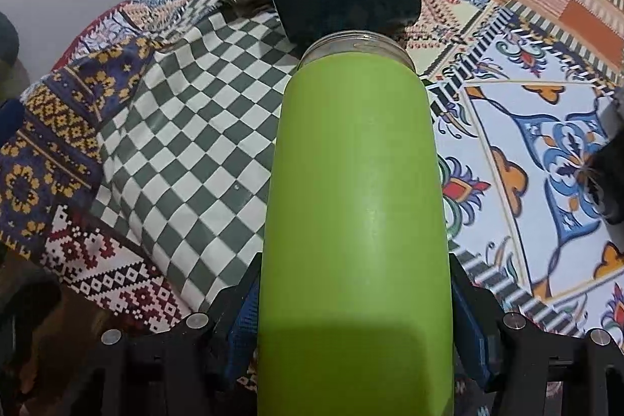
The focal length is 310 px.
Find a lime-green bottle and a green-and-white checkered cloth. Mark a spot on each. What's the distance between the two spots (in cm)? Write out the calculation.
Lime-green bottle: at (357, 233), depth ≈ 8.3 cm
Green-and-white checkered cloth: at (181, 162), depth ≈ 16.8 cm
Difference in the image plane ≈ 10.8 cm
Depth difference = 16.8 − 8.3 = 8.5 cm
Distance = √(difference in the image plane² + depth difference²) = √(10.8² + 8.5²) = 13.7 cm
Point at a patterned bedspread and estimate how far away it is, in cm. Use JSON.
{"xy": [523, 132], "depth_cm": 17.7}
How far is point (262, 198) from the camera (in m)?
0.159
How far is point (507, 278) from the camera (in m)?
0.140
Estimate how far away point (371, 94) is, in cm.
10.1
